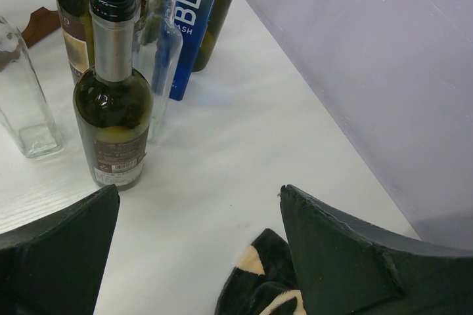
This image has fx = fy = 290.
### Distance of the dark green wine bottle seen at (209,42) from the lens? In millimeters, please. Reply in plain English.
I'd say 501 millimetres.

### The dark green wine bottle seen at (209,42), relative to the gripper: left side or right side? Reply in plain English.
Right, no doubt.

